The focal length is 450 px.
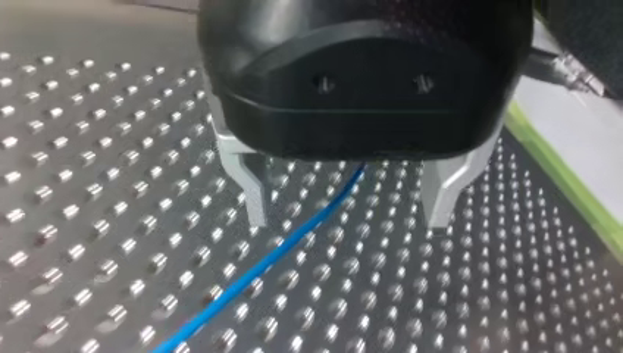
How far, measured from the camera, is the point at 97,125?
0.23 meters

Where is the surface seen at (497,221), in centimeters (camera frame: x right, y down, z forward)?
(13.4, 2.3, 33.2)

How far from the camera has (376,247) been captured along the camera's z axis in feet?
0.86

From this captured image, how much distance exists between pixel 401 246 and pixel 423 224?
0.03 meters

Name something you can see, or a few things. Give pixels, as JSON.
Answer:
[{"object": "blue cable", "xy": [272, 258]}]

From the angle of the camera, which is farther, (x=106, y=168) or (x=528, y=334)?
(x=528, y=334)

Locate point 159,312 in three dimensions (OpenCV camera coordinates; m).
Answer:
(-0.064, 0.050, 0.183)

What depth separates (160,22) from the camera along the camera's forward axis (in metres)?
0.31

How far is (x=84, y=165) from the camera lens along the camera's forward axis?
0.21 m

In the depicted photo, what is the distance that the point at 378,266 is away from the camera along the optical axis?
0.25m

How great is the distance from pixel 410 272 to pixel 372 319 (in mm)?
46

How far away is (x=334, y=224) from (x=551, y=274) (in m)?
0.17

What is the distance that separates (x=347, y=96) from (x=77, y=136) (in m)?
0.18

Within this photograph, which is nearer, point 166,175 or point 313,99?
point 313,99

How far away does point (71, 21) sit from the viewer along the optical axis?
0.880 feet

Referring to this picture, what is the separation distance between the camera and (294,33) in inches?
2.86

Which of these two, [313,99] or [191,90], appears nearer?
[313,99]

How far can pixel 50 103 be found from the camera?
0.22 metres
